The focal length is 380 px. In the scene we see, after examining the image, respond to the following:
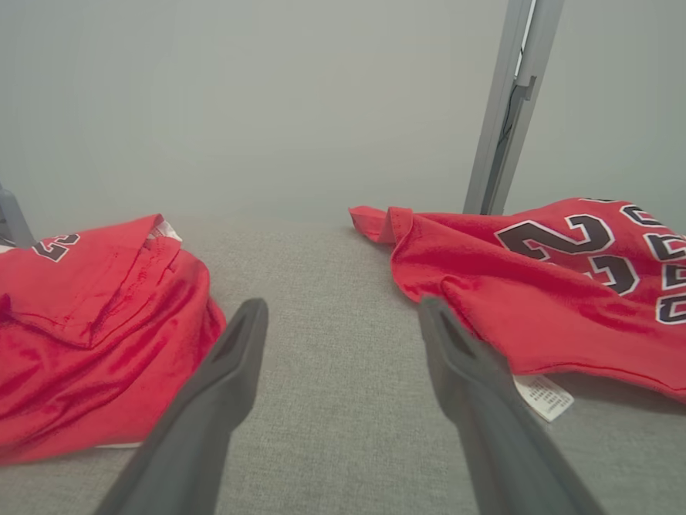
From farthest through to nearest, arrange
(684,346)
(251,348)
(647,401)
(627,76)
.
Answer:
(627,76) > (684,346) > (647,401) > (251,348)

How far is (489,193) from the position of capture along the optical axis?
66.8cm

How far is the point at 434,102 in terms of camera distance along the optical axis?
589 millimetres

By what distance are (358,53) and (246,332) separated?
57.6 cm

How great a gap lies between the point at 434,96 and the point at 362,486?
0.556m

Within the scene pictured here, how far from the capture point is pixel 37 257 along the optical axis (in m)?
0.233

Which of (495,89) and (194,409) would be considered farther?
(495,89)

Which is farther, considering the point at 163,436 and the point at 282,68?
the point at 282,68

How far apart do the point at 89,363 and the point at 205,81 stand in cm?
54.7

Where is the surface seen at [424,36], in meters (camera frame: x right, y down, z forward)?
(0.116, -0.316, 0.544)

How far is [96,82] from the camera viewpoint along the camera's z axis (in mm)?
641

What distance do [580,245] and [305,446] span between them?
0.247 meters

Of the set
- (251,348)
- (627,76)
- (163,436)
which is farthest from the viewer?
(627,76)

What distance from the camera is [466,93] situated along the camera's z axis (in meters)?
0.576

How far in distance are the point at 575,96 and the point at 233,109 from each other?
1.759 ft

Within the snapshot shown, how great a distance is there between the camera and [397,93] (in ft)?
1.932

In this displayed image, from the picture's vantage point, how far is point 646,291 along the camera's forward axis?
0.884 ft

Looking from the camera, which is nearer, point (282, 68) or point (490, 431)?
point (490, 431)

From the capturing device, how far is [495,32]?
0.530 m

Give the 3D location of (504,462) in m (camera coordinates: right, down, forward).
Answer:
(0.026, 0.033, 0.061)

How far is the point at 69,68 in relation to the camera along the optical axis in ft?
2.081

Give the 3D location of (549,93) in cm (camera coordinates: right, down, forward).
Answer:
(31.2, -24.7, 57.0)

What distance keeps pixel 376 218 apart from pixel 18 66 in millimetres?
714
